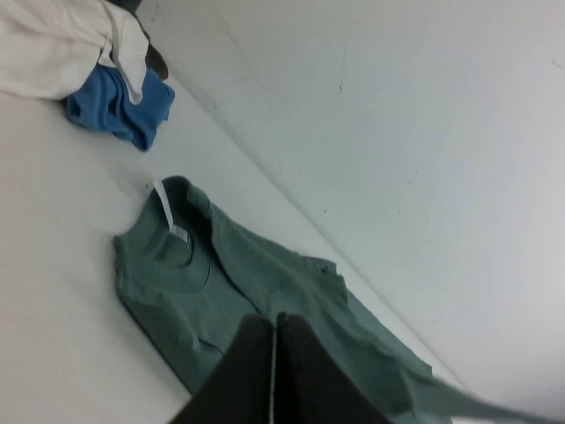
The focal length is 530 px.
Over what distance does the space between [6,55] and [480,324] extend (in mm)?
909

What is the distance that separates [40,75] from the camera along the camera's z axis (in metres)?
0.401

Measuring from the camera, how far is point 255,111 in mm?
822

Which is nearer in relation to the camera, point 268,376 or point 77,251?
point 268,376

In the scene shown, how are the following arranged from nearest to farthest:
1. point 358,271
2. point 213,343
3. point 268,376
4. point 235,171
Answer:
1. point 268,376
2. point 213,343
3. point 235,171
4. point 358,271

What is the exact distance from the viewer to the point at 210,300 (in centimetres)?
47.0

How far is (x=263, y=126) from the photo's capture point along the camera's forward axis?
834mm

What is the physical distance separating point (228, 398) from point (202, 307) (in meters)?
0.382

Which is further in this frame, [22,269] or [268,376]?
[22,269]

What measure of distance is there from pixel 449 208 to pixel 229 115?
0.390 metres

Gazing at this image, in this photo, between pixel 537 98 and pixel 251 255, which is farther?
pixel 537 98

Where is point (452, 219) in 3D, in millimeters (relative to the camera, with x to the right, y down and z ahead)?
(283, 13, 895)

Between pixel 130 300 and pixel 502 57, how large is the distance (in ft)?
2.018

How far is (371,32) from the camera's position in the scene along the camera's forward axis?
74.4 centimetres

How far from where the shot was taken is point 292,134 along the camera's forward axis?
2.757ft

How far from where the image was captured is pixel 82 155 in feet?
1.450

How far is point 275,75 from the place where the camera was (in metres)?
0.790

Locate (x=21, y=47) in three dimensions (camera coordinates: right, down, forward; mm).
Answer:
(-188, -118, 382)

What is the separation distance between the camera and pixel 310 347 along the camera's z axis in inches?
3.85

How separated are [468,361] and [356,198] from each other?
43.6 centimetres

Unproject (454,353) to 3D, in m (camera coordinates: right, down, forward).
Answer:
(0.338, 0.280, 1.059)

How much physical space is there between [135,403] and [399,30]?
1.979 feet

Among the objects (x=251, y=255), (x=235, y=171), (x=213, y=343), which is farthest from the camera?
(x=235, y=171)
